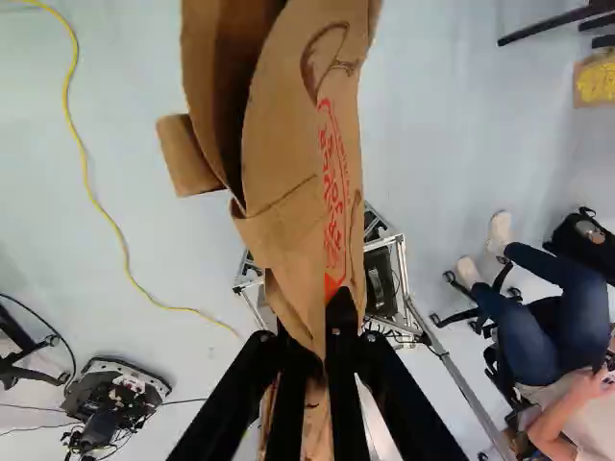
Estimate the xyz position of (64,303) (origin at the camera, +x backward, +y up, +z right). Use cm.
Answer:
(-124.2, -36.0, -140.4)

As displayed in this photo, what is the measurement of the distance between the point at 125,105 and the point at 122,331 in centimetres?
126.7

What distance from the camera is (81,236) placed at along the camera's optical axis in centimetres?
109.7

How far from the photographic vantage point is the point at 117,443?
1566 millimetres

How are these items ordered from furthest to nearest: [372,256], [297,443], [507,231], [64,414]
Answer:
[64,414] > [507,231] > [372,256] > [297,443]

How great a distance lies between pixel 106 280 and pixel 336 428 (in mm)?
1612

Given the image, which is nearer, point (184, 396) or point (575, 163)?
point (575, 163)

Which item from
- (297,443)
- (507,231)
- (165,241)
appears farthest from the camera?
(507,231)

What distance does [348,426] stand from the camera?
0.08m

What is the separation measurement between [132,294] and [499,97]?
7.142 ft

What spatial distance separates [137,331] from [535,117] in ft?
8.37

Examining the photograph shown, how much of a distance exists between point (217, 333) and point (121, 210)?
2.952ft

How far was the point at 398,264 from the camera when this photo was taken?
2.603 ft

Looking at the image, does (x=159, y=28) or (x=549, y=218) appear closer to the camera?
(x=159, y=28)

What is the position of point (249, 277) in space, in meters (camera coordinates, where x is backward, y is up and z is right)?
(-0.704, -0.115, -0.205)

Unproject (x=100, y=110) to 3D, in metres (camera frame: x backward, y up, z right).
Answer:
(-0.897, 0.517, -0.867)

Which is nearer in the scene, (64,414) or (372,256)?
(372,256)

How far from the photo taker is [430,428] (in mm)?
82

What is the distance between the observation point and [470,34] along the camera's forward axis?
0.96 metres

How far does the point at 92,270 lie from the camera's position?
1.18 m

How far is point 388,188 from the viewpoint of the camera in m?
1.23

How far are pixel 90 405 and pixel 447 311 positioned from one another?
2482 mm

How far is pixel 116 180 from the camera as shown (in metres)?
1.02
